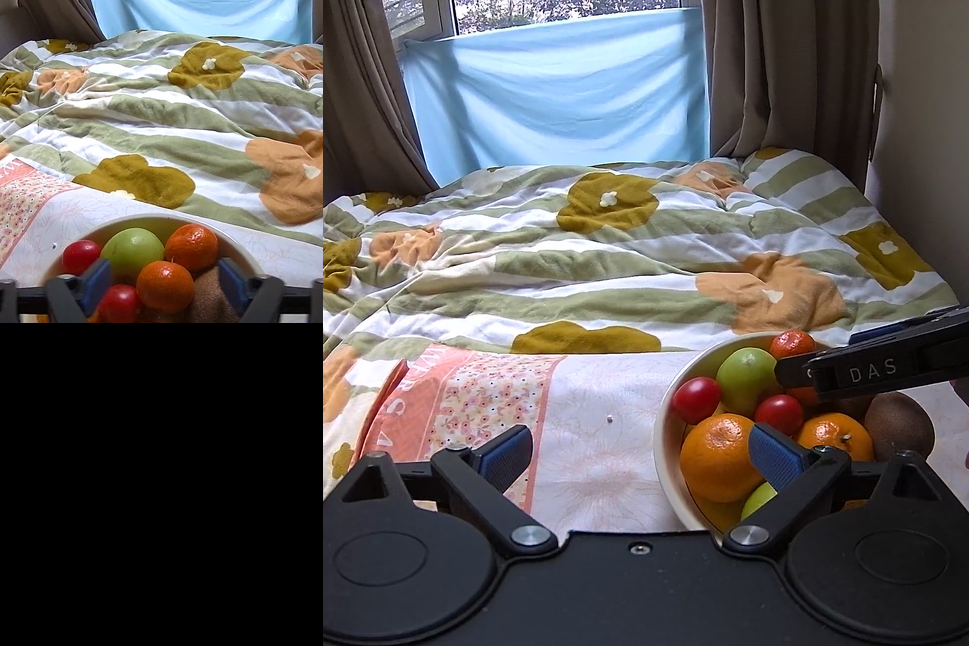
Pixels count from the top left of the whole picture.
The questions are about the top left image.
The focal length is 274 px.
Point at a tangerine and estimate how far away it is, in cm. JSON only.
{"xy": [165, 287], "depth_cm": 16.4}
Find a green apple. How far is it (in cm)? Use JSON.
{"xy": [133, 250], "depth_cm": 19.6}
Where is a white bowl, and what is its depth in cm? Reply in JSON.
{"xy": [246, 258], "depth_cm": 19.2}
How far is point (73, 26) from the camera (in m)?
1.264
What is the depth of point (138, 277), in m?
0.175
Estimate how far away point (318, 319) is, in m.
0.062
